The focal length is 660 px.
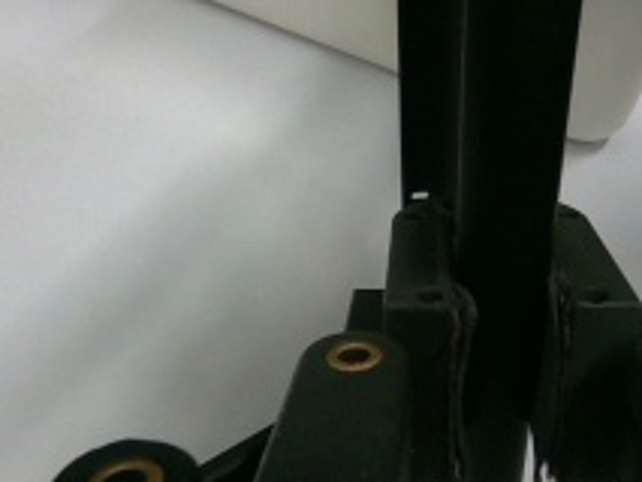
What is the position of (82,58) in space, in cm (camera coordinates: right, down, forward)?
(-10.3, -8.1, 30.8)

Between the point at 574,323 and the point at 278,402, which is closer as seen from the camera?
the point at 574,323

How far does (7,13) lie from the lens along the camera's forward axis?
330 millimetres

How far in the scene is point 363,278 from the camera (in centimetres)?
22.8

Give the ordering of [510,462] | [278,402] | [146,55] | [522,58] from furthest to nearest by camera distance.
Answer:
[146,55] → [278,402] → [510,462] → [522,58]

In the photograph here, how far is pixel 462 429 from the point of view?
8.2cm

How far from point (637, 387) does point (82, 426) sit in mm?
170

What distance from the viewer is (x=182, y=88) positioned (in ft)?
0.966

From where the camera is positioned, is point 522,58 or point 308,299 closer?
point 522,58

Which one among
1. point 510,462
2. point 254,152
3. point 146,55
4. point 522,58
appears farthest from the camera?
point 146,55

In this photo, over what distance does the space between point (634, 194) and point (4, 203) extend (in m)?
0.239

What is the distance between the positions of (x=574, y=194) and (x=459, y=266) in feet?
0.614

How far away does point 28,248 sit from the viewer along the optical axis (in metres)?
0.241

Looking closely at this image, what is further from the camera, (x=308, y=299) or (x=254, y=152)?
(x=254, y=152)

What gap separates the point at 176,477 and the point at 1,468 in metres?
0.155

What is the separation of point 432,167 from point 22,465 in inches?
5.55

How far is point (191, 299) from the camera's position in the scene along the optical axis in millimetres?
225

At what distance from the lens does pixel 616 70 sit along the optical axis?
0.231 m

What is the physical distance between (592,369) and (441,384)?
0.061 ft

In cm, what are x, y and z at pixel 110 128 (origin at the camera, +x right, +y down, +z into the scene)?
(-8.3, -4.6, 27.9)

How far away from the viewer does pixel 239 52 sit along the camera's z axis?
1.015 ft

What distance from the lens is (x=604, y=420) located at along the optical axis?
7.7 centimetres

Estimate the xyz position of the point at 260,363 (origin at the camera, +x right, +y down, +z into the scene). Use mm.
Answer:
(-18, 38, 209)
